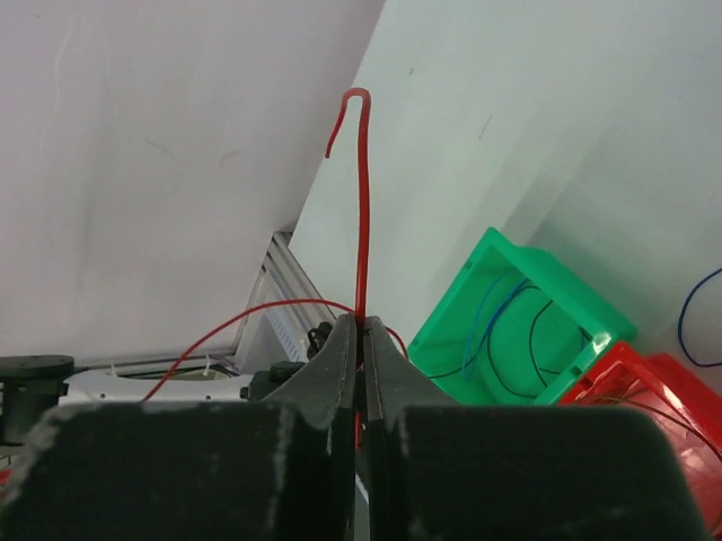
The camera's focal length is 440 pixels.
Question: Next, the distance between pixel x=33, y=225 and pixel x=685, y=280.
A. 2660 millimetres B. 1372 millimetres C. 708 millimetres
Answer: C

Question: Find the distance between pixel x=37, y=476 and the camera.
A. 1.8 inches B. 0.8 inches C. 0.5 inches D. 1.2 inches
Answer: D

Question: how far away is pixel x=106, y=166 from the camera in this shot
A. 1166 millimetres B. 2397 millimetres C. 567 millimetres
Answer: C

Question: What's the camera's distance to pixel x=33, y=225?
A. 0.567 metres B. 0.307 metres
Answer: A

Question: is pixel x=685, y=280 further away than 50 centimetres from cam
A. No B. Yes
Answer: A

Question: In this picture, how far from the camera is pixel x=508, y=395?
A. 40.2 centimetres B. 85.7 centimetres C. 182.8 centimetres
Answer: A

